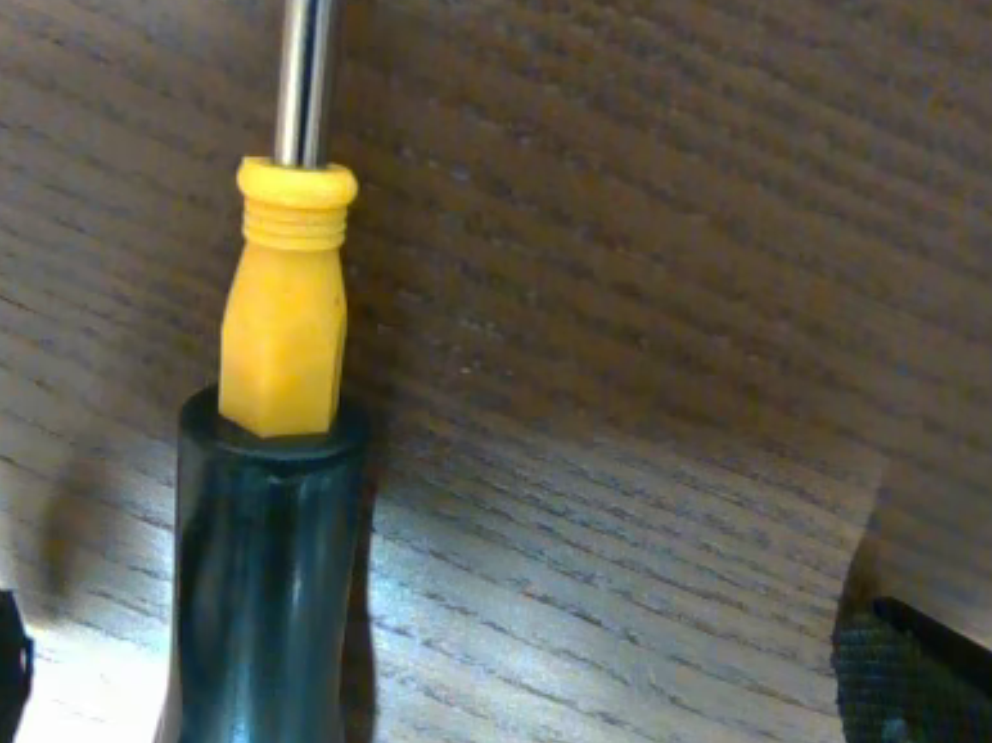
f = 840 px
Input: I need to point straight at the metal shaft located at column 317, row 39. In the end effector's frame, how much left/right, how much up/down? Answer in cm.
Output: left 1.0 and up 6.4
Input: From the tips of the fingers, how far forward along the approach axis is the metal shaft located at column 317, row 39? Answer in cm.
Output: 0.9
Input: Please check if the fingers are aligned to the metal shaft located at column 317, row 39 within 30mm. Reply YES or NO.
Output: NO
